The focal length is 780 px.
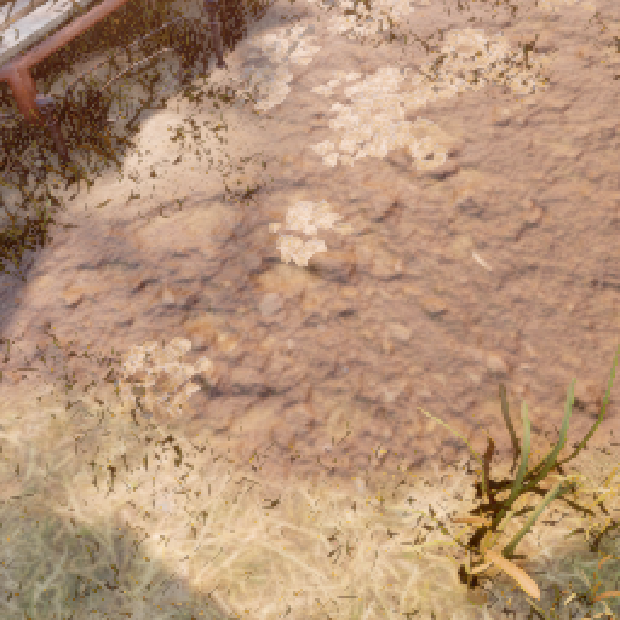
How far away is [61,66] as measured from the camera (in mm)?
8407

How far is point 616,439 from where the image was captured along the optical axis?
5363 millimetres

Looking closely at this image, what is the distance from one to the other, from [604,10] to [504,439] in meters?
5.00

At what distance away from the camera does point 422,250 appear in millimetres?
6194

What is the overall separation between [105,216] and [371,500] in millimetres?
3429

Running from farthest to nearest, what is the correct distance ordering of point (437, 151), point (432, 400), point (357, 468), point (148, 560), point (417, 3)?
point (417, 3) > point (437, 151) > point (432, 400) > point (357, 468) > point (148, 560)

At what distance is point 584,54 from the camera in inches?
303

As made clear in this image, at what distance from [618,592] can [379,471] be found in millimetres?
1537

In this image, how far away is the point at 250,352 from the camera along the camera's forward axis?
18.6 ft

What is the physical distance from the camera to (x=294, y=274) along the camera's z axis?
241 inches

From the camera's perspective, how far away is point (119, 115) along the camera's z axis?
760 cm

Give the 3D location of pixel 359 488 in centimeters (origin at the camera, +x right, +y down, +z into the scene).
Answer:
(29, 117, 505)

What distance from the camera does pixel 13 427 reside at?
5.27 metres

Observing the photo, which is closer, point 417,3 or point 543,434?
point 543,434

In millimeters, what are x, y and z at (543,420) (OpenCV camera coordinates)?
(1548, 767, 5465)

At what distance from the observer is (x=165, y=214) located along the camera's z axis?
262 inches

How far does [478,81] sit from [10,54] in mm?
4396

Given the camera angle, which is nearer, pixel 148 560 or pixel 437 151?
pixel 148 560

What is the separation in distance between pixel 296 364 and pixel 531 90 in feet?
11.7

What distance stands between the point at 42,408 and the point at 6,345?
70 cm

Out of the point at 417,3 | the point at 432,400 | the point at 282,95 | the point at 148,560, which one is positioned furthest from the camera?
the point at 417,3

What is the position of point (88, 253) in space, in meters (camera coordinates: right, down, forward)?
(-1.90, -0.47, 6.39)

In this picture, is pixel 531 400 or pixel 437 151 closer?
pixel 531 400
